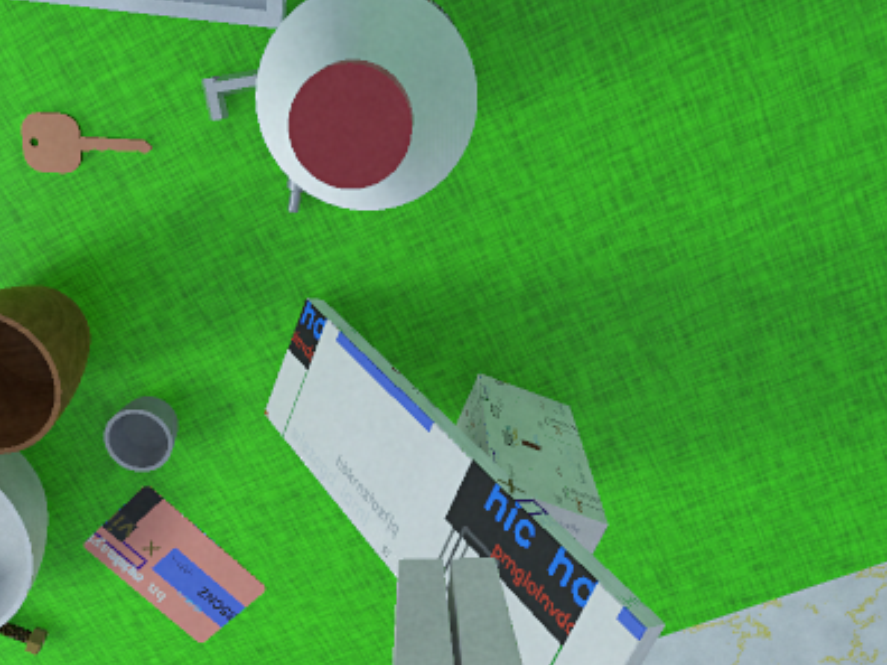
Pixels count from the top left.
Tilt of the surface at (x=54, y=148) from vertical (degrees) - 90 degrees
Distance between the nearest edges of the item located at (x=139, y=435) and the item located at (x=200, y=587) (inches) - 0.9 inches
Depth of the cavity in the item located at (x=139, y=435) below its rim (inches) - 0.7 inches
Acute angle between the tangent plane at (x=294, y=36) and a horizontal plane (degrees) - 62 degrees
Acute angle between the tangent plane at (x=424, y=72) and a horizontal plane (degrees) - 62 degrees
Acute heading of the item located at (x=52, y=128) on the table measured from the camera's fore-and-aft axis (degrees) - 85 degrees
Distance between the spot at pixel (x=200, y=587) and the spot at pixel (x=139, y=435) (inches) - 3.7 inches
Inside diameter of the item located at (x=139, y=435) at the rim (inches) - 1.1 inches
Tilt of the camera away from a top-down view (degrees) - 20 degrees
